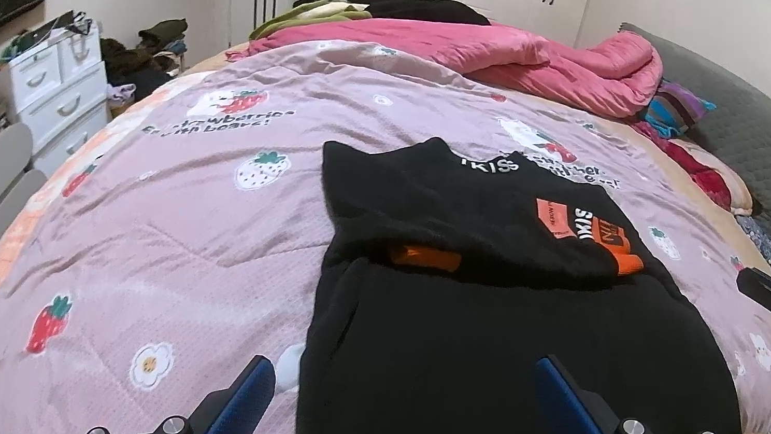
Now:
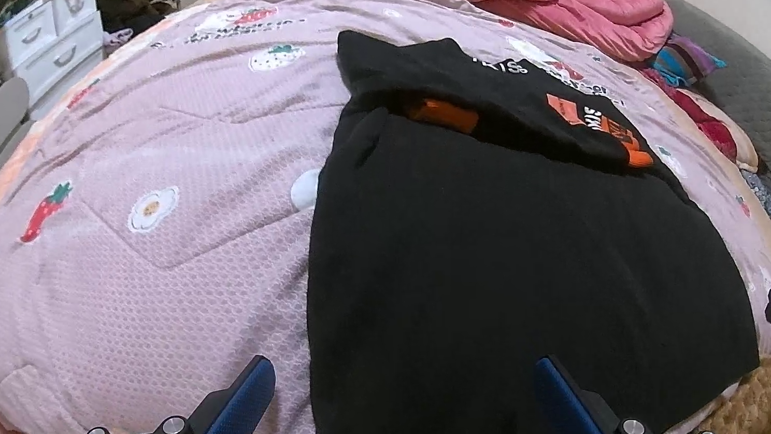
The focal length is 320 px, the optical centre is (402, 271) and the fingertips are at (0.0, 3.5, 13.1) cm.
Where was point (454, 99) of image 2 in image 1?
[436, 243]
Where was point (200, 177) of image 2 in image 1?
[190, 338]
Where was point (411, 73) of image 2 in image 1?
[395, 204]
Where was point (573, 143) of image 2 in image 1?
[560, 270]
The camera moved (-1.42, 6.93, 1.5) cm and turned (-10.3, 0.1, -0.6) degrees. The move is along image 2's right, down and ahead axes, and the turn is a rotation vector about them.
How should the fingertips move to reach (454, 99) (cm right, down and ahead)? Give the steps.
In image 1: (436, 243)
Lens distortion: too large to triangulate
Depth ≈ 22.0 cm
Right of the camera ≈ 4.0 cm
Down from the camera ≈ -13.4 cm
Offset = (right, down, depth) - fingertips = (4.0, -13.4, 22.0) - (0.0, 3.5, 13.1) = (4.0, -16.9, 8.9) cm
Between the fingers? no
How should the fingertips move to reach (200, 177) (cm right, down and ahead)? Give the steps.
In image 1: (190, 338)
Lens distortion: too large to triangulate
Depth ≈ 16.3 cm
Right of the camera ≈ -12.5 cm
Down from the camera ≈ -5.9 cm
Offset = (right, down, depth) - fingertips = (-12.5, -5.9, 16.3) - (0.0, 3.5, 13.1) = (-12.5, -9.4, 3.2) cm
Between the fingers? no
